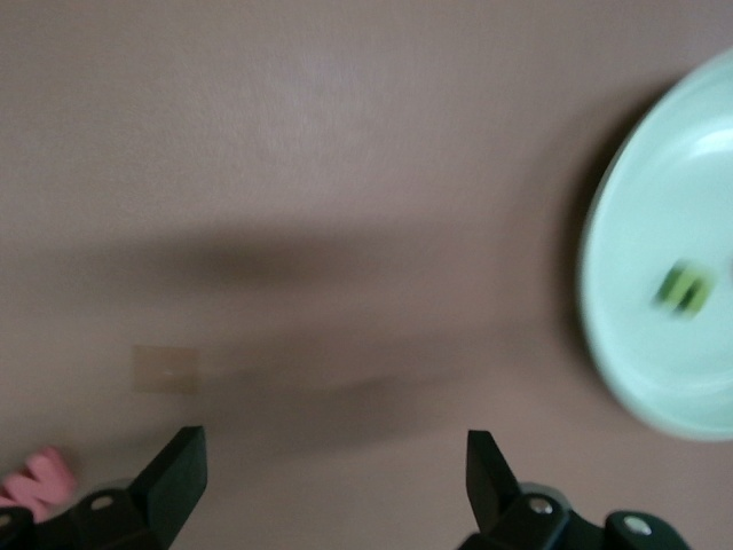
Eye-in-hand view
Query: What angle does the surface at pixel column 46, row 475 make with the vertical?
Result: 83 deg
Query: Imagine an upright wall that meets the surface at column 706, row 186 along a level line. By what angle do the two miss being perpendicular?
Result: 1 deg
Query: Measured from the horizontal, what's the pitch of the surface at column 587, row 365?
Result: 0 deg
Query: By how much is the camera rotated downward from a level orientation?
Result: 77 deg
